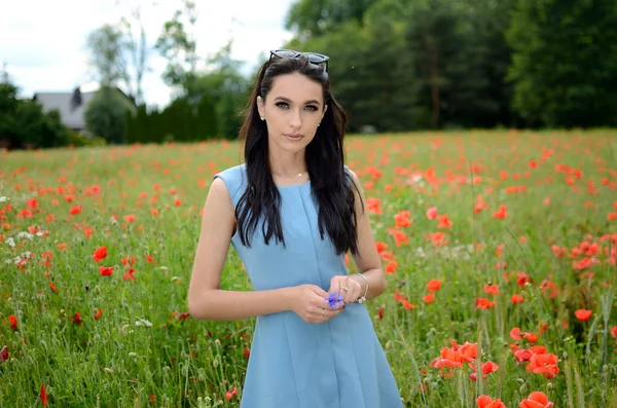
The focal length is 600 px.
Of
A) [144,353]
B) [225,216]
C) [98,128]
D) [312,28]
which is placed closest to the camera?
[225,216]

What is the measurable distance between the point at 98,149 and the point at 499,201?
10174mm

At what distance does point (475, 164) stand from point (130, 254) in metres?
6.83

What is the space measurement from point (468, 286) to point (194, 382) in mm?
1734

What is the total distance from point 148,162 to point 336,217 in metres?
9.31

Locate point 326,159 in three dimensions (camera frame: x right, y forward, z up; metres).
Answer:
(0.06, 1.96, 0.14)

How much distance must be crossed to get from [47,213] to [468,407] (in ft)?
9.08

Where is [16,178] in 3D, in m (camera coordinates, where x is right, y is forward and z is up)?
(-2.44, 5.02, 0.22)

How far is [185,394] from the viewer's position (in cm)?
218

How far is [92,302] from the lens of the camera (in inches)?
94.4

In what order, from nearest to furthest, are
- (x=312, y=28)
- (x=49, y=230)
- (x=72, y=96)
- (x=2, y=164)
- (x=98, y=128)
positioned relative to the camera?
(x=49, y=230)
(x=2, y=164)
(x=98, y=128)
(x=72, y=96)
(x=312, y=28)

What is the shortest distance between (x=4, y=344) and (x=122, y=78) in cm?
3235

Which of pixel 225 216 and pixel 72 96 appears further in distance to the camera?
pixel 72 96

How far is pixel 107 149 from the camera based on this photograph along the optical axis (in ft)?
45.7

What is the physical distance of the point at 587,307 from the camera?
3238 mm

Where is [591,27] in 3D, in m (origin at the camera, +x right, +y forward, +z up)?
(14.15, 29.92, 8.83)

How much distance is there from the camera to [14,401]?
220 centimetres

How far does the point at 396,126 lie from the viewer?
36219 mm

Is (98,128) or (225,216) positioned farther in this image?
(98,128)

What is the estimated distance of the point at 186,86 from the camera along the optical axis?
41.8m

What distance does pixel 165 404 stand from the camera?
2.24m

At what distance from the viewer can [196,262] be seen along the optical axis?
1.78m

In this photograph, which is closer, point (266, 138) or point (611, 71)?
point (266, 138)
